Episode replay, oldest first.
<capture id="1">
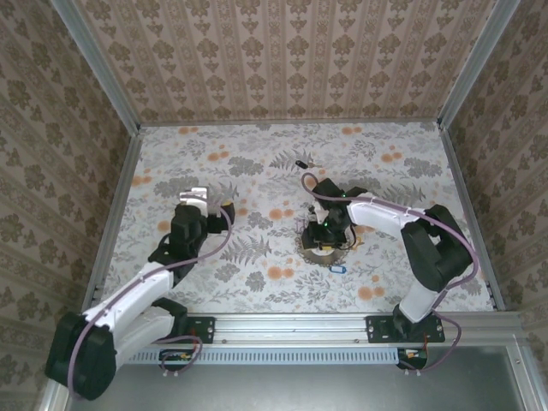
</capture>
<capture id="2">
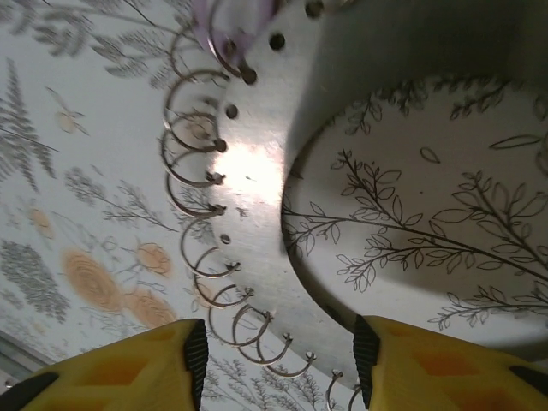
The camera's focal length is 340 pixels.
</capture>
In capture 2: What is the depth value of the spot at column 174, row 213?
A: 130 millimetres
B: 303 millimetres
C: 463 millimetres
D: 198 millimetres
A

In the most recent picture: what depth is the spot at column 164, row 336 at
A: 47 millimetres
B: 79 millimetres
B

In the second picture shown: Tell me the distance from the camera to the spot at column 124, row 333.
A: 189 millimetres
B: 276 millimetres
A

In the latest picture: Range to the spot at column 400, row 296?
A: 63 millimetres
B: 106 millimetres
B

